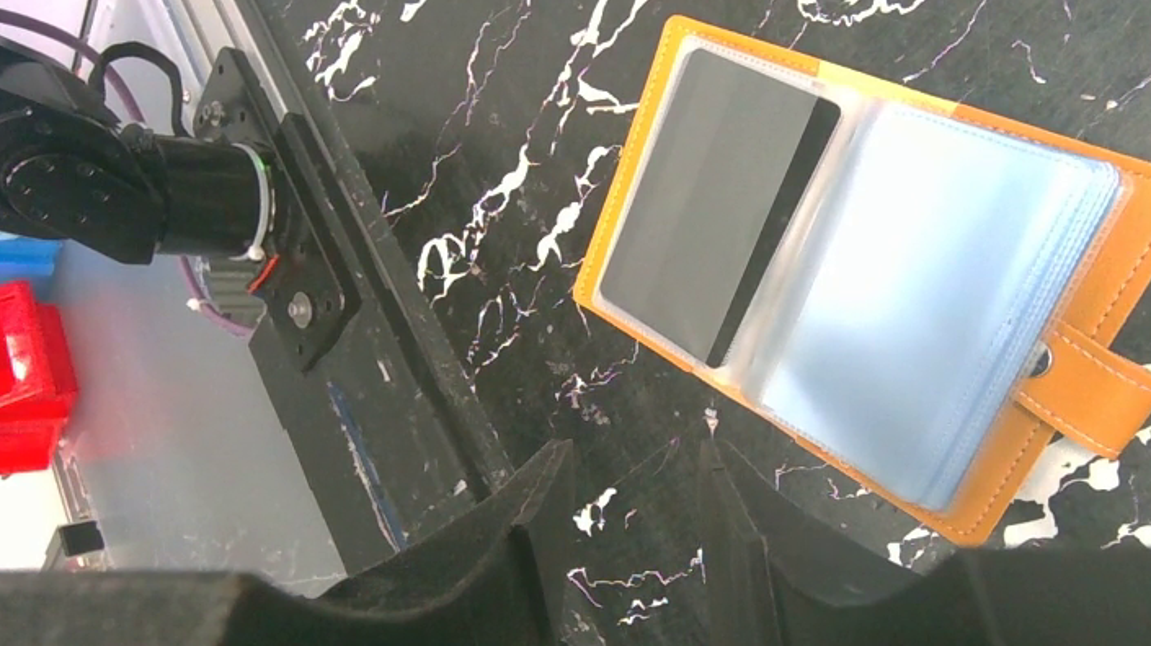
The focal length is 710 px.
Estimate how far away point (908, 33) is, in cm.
19.1
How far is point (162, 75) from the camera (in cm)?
48.9
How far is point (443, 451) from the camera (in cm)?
33.3
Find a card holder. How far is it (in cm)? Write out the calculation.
Pixel: (861, 240)
Opposite edges: (831, 463), (944, 102)
Apparent size = √((944 - 831)² + (463 - 102)²) = 378 px
Physical size ≈ 10.1 cm
Depth = focal length · physical size / apparent size = 710 · 10.1 / 378 = 19.0 cm
